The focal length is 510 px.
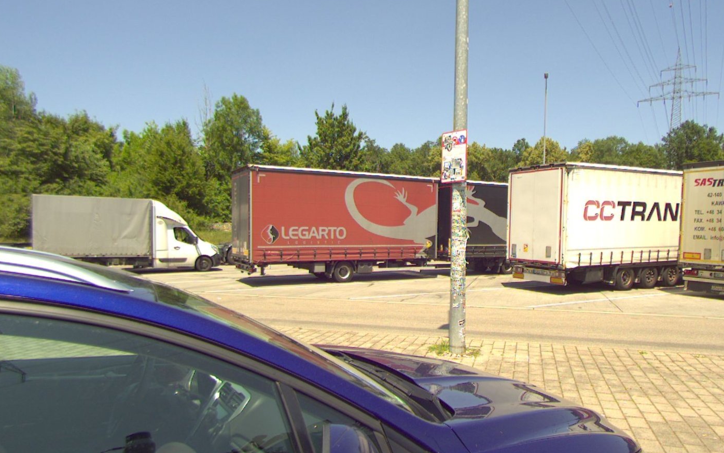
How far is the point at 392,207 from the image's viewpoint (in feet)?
66.0

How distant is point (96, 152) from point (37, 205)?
2244 centimetres

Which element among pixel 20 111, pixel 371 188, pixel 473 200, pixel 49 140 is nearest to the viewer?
pixel 371 188

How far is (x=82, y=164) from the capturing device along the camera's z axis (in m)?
41.4

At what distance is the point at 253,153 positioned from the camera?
144 feet

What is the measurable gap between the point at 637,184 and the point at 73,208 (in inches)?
853

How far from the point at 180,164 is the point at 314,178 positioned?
2294 centimetres

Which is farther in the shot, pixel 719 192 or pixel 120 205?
pixel 120 205

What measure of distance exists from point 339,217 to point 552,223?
24.8 ft

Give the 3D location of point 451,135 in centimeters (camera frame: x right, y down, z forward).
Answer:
(115, -110, 651)

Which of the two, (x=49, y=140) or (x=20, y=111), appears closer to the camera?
(x=49, y=140)

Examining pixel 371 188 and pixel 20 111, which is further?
pixel 20 111

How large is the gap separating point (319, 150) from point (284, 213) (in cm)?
2667

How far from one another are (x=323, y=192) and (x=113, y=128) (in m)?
36.6

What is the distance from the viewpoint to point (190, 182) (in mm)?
38384

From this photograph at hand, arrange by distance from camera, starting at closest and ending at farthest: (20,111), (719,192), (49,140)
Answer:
(719,192)
(49,140)
(20,111)

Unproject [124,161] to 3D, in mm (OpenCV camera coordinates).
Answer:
(-21505, -5611, 48033)

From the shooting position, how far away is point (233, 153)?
4125 centimetres

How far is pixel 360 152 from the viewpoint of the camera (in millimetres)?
46269

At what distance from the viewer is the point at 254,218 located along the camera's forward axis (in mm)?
17643

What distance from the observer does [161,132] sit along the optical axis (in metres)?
45.8

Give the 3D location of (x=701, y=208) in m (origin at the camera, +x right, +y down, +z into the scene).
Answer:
(10.47, -0.54, 15.18)

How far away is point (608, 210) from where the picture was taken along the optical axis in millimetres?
16443
